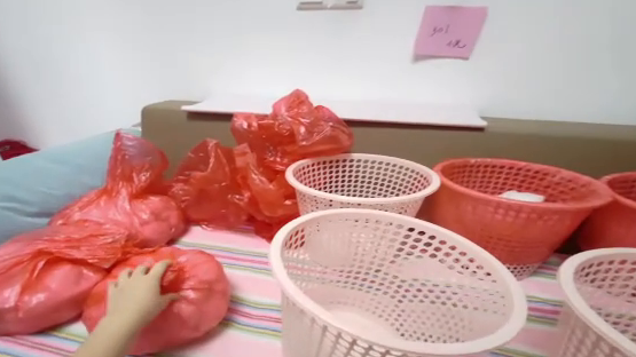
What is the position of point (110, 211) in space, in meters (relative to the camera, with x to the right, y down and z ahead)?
(-0.461, 0.097, 0.760)

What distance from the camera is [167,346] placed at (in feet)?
1.733

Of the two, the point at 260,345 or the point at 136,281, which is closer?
the point at 136,281

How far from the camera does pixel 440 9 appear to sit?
93.5cm

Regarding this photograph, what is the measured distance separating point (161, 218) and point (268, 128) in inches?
14.84

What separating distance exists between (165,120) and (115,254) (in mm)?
601

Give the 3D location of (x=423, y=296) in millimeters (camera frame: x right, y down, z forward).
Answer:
(162, 246, 587)

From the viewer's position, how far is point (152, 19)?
115.2 cm

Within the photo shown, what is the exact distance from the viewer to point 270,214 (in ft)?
2.382

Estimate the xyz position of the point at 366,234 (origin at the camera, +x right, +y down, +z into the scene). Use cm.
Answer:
(7.5, 12.1, 59.9)

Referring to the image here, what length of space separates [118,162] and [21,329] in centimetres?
46.0

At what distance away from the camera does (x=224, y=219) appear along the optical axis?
34.54 inches

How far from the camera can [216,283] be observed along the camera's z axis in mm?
580

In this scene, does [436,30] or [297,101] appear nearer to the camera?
[297,101]

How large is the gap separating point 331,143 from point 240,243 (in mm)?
403

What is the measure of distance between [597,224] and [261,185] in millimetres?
617

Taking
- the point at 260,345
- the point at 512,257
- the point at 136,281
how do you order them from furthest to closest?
the point at 512,257 > the point at 260,345 > the point at 136,281

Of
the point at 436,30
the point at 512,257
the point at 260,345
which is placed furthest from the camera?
the point at 436,30

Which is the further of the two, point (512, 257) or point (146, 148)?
point (146, 148)

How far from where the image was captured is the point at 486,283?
495 mm

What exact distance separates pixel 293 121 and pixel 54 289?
0.613 meters

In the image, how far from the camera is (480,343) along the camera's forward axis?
0.378 m

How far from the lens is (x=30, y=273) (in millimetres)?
548
